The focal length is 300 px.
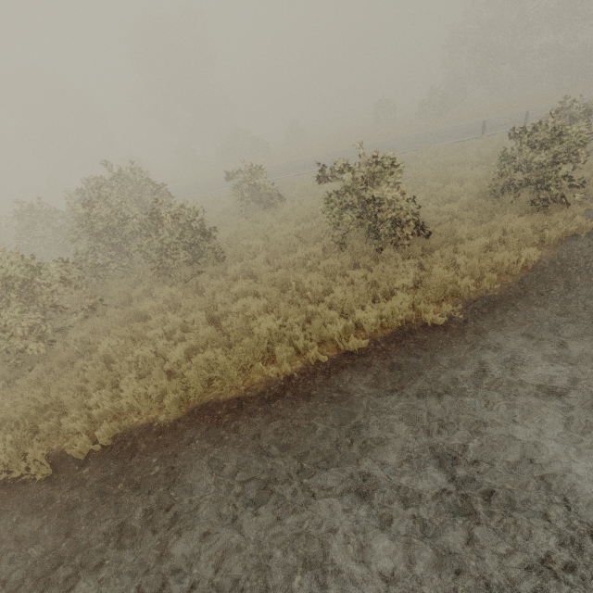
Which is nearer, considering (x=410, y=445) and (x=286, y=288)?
(x=410, y=445)

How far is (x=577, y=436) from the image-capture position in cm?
393

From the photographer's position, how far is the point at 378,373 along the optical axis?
5367 millimetres

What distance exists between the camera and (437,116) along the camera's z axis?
3128 centimetres

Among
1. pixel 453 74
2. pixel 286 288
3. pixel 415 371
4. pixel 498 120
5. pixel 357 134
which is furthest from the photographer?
pixel 453 74

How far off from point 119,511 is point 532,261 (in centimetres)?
950

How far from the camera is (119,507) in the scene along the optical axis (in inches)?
170

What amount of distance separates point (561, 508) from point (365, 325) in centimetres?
368

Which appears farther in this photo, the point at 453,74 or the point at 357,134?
the point at 453,74

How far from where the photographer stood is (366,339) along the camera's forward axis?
613 cm

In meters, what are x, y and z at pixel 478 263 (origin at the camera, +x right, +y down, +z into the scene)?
(4.26, -0.77, 6.93)

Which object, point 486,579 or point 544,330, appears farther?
point 544,330

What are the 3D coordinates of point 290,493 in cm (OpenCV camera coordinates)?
(-8, 267, 403)

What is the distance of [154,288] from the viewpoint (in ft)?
31.4

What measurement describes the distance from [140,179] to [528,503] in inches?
572

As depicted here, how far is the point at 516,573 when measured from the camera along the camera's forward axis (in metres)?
3.03

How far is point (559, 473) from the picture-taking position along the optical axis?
3.64 metres

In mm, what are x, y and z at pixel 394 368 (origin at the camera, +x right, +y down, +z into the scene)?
(1779, 1306, 5395)

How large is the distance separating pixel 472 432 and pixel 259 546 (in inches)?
127

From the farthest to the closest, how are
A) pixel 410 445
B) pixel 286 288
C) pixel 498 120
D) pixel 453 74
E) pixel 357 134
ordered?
pixel 453 74, pixel 357 134, pixel 498 120, pixel 286 288, pixel 410 445

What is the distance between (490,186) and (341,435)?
9680mm

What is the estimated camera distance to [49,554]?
3984 mm
